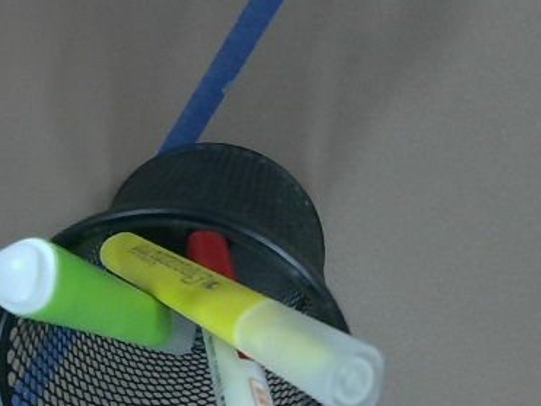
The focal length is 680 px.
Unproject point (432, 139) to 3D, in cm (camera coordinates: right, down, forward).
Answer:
(5.6, -2.2, 24.0)

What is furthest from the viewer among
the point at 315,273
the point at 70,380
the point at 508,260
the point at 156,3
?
the point at 508,260

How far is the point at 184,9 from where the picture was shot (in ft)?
0.75

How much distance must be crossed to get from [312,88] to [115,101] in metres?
0.07

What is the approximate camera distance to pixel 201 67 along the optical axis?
23.5 centimetres

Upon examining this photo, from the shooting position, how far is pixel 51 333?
19.3 cm

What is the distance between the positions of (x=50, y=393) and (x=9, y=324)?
1.41 inches

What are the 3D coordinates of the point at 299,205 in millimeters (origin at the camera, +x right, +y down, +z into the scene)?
(10, 1, 232)

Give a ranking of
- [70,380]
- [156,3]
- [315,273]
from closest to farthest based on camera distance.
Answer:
[315,273] < [70,380] < [156,3]

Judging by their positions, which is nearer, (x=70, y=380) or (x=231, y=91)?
(x=70, y=380)

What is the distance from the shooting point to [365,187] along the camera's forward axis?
0.804 ft

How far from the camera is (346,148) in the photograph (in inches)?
9.51

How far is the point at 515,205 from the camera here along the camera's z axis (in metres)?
0.24

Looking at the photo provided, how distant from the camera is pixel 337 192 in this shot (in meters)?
0.25

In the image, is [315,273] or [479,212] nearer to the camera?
[315,273]

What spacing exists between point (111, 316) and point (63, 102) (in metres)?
0.11

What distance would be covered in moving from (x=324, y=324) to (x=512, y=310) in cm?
12.8

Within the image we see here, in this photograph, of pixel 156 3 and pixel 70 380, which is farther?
pixel 156 3

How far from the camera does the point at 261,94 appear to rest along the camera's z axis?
0.778 feet

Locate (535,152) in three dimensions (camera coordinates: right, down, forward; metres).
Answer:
(0.091, -0.017, 0.240)

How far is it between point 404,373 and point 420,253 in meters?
0.05

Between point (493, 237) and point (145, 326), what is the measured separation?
132 millimetres

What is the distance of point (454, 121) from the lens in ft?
0.78
